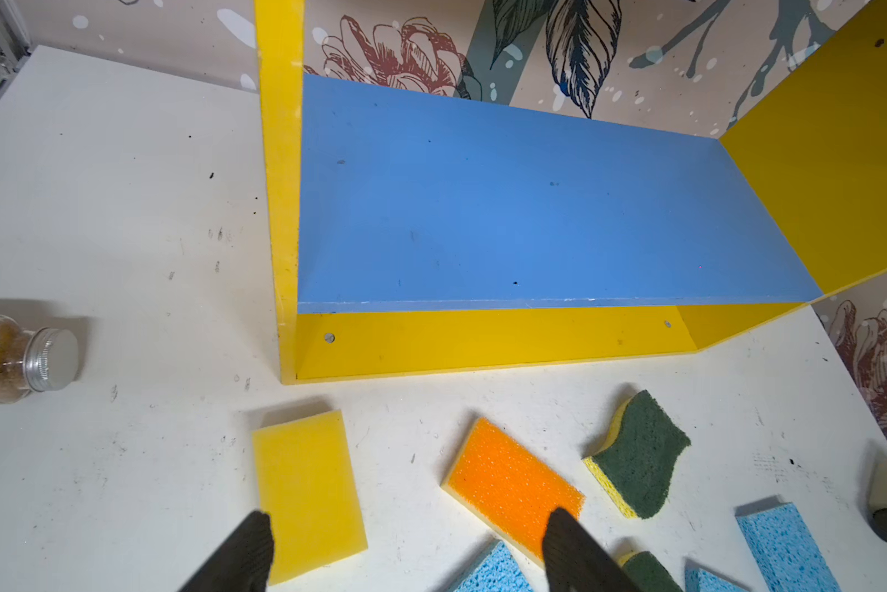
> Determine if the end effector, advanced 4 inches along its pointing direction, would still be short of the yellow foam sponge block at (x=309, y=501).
yes
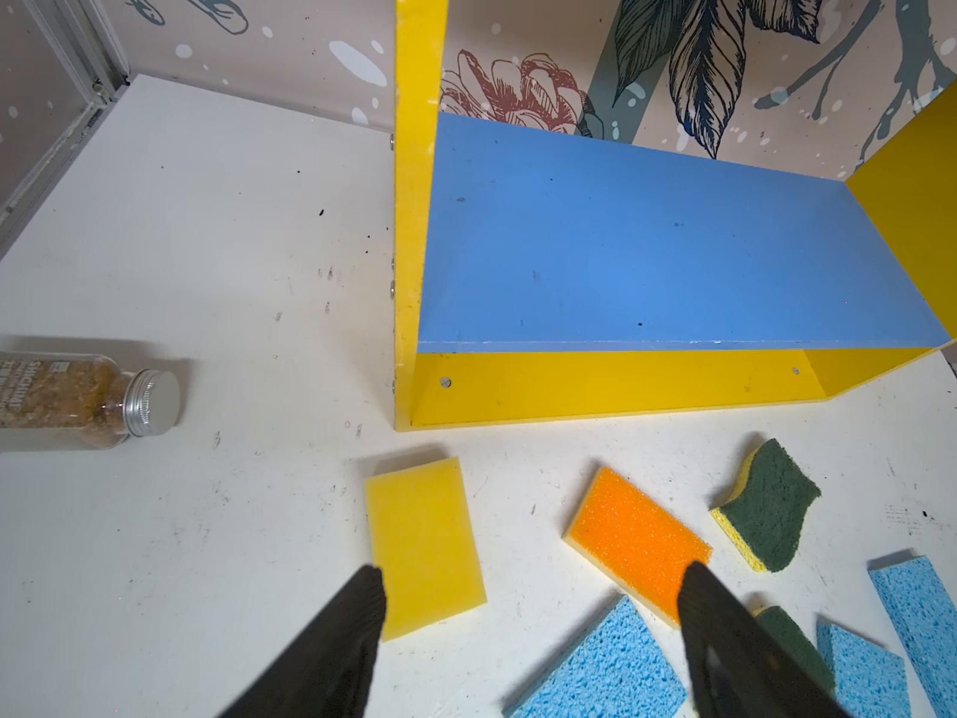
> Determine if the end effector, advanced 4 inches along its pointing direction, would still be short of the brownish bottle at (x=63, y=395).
yes
